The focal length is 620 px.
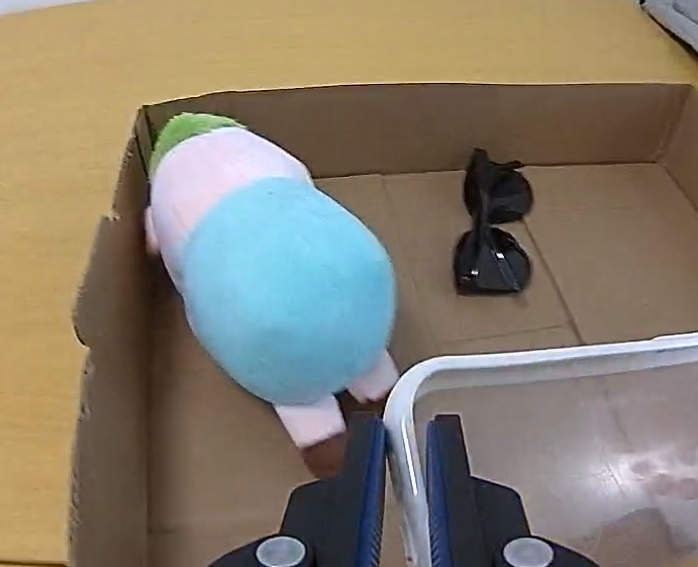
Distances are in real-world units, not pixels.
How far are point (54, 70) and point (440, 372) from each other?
664mm

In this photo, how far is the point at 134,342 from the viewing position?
0.328m

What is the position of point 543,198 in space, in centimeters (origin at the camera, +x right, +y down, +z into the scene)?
(15.1, -6.6, 46.4)

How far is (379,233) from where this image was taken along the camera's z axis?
429mm

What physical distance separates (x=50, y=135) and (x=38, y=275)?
0.627ft

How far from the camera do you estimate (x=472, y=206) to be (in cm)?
43.8

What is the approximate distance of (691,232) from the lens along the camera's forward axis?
44.5cm

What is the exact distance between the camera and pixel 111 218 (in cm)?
32.4

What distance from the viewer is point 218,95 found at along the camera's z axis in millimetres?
403

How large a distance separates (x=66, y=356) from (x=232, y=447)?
0.129 meters

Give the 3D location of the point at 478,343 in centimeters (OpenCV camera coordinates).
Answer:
(7.7, 3.6, 36.8)

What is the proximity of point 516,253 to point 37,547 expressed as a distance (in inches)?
13.67

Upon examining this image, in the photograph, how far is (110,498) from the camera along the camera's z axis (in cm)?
24.6

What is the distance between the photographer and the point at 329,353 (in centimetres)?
27.3

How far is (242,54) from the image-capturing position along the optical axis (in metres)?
0.647

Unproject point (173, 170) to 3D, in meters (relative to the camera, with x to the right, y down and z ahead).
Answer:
(-0.096, -0.060, 0.324)

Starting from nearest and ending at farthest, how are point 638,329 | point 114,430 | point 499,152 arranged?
point 114,430 → point 638,329 → point 499,152

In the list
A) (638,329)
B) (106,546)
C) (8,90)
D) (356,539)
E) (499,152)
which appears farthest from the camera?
(8,90)

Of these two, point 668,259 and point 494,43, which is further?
point 494,43

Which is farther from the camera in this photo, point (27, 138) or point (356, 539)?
point (27, 138)

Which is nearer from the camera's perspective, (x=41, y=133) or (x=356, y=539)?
(x=356, y=539)

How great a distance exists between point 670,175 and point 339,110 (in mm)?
301

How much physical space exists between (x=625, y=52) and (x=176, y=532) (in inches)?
29.07
